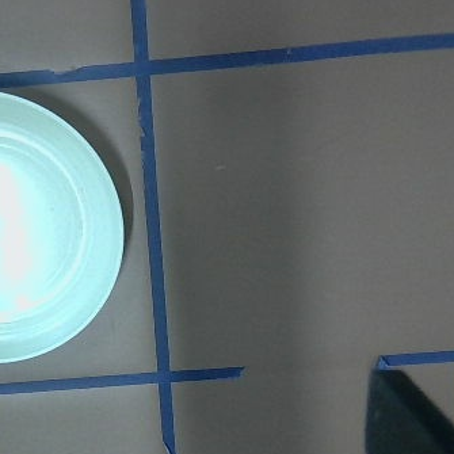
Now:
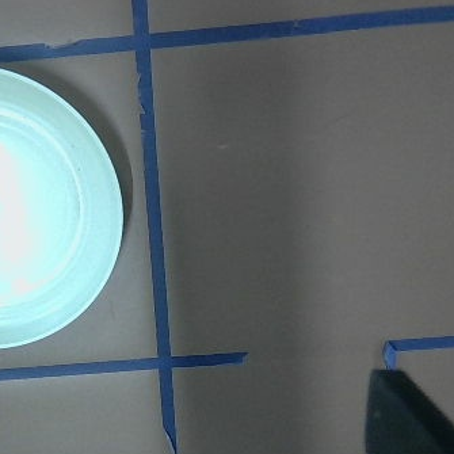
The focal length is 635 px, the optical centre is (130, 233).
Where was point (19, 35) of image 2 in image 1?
[25, 62]
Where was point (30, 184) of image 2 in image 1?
[34, 204]
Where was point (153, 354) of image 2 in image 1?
[153, 369]
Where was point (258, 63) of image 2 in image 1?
[253, 88]
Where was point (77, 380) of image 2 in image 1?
[79, 393]
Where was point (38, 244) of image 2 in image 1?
[42, 261]
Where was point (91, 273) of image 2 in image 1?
[93, 289]
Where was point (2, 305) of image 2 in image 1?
[6, 320]
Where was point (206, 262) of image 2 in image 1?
[204, 279]
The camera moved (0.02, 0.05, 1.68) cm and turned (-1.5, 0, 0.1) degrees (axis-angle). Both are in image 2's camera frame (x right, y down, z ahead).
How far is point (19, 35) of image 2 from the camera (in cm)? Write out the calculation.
In image 1: (25, 62)
Lens distortion: small
With the camera's turn undone = (25, 62) rotated by (1.5, 0, -0.1) degrees = (24, 44)
Shift in y = 44 - 35 = 9 px, too small to triangulate
Depth by eye: about 41.2 cm
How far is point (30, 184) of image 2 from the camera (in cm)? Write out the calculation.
In image 1: (34, 204)
Lens distortion: small
With the camera's turn undone = (34, 204) rotated by (1.5, 0, -0.1) degrees = (34, 187)
Shift in x = 34 - 30 = 4 px, too small to triangulate
Depth by eye: about 43.8 cm
